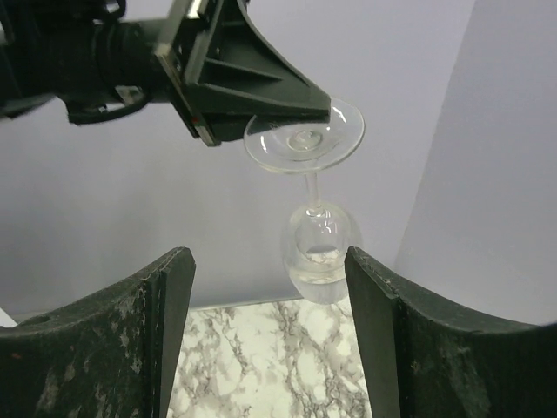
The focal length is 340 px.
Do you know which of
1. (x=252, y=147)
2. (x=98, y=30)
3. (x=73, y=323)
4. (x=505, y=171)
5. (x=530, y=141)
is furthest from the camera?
(x=505, y=171)

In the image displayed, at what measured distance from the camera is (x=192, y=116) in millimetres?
219

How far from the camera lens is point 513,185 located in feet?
2.09

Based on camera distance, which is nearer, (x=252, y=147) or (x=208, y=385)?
(x=252, y=147)

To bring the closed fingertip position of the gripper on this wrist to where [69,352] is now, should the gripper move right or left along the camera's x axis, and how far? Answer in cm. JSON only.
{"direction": "left", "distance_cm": 3.4}

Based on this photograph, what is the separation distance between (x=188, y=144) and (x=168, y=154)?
4.1 cm

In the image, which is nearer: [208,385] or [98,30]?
[98,30]

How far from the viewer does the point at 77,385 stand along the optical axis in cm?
6.6

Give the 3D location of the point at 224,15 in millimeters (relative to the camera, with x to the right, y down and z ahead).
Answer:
(-37, -128, 221)

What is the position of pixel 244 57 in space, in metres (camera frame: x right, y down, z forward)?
(-0.024, -0.098, 0.217)

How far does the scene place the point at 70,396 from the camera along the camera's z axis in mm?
65

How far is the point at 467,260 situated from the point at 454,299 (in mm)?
102

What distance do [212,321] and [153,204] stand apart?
0.935 ft

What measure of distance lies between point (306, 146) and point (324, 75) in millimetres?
522

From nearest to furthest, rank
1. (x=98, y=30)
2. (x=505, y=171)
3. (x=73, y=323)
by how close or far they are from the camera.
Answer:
(x=73, y=323) → (x=98, y=30) → (x=505, y=171)

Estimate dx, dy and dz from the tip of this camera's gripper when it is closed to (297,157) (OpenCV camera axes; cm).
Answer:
(1.5, -4.9, 3.8)

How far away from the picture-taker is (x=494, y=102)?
0.66 m

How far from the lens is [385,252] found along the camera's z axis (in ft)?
3.12

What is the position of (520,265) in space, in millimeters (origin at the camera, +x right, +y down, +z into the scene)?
(450, 101, 635)

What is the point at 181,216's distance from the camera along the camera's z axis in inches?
27.47

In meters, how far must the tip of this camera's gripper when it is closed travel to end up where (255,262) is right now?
0.68

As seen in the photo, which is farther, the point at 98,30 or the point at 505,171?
the point at 505,171

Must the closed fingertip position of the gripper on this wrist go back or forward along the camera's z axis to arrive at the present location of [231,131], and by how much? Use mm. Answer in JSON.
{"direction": "forward", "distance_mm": 77}

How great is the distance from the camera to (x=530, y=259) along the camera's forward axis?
2.018 ft

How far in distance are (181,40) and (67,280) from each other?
2.159 ft

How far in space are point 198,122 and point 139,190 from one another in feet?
1.56

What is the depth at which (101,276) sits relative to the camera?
706 mm
